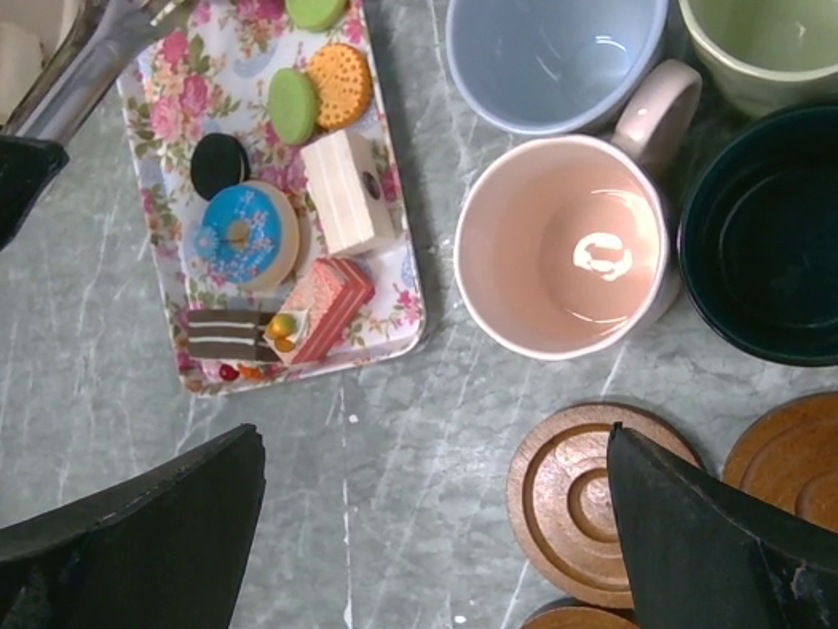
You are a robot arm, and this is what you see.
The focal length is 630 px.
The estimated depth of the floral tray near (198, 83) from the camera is 44 centimetres.
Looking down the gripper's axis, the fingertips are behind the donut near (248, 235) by 23 centimetres.
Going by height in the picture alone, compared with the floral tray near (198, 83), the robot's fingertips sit lower.
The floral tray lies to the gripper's left.
